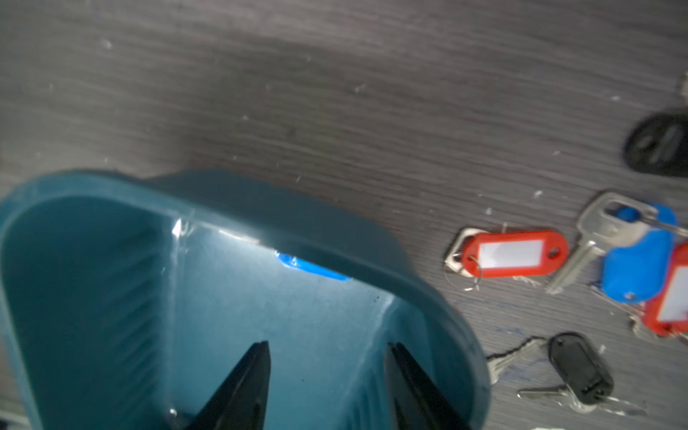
[request] How far should the jaws open to grab the red-tagged key @ 529,253?
[reply] 2.2cm
[request] Checking: how far is the red-tagged key @ 529,253 from my camera right now?
A) 24.9cm
B) 2.6cm
C) 11.7cm
D) 5.5cm
[reply] C
[request] Work out how far the rounded teal plastic storage box is from the camera's viewpoint.
A) 14.9cm
B) 29.8cm
C) 59.4cm
D) 7.5cm
[reply] A
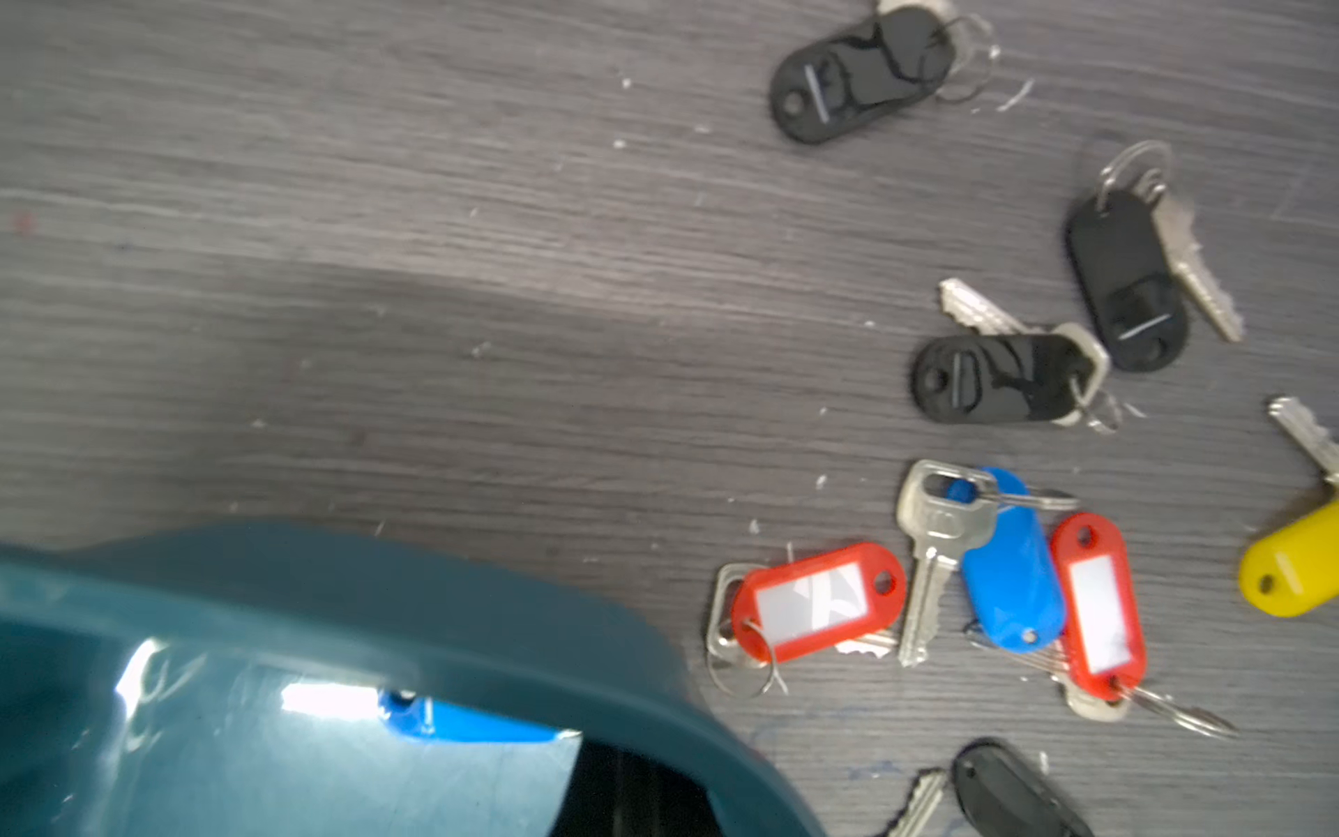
[request] Checking: how far is the red-tagged key @ 834,597 from my camera right now?
A) 6.1cm
B) 12.1cm
C) 1.5cm
D) 3.1cm
[reply] B
[request] Work out how far the blue tag @ 1015,594 is from the camera's viewpoint.
A) 3.5cm
B) 8.1cm
C) 12.2cm
D) 5.3cm
[reply] C
